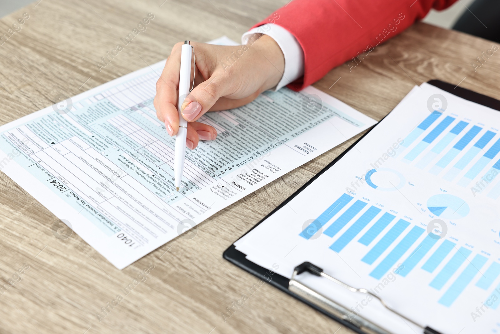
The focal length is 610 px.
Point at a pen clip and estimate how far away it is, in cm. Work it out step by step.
Position in the image: (194, 68)
Edge pixels: (190, 92), (193, 46)
Apparent span = √((193 − 190)² + (92 − 46)²) = 46 px
Real span ≈ 3.9 cm
Distance = focal length × real span / apparent span = 610 × 3.9 / 46 = 51.7 cm
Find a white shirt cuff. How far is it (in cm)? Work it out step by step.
Position in the image: (286, 49)
Edge pixels: (264, 24), (300, 76)
Apparent span = √((300 − 264)² + (76 − 24)²) = 63 px
Real span ≈ 6.1 cm
Distance = focal length × real span / apparent span = 610 × 6.1 / 63 = 59.1 cm
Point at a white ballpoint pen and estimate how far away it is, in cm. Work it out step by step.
Position in the image: (179, 105)
Edge pixels: (178, 191), (187, 40)
Apparent span = √((187 − 178)² + (191 − 40)²) = 151 px
Real span ≈ 12.5 cm
Distance = focal length × real span / apparent span = 610 × 12.5 / 151 = 50.5 cm
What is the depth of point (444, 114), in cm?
54.8
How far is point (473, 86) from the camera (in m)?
0.593
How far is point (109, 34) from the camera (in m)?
0.649
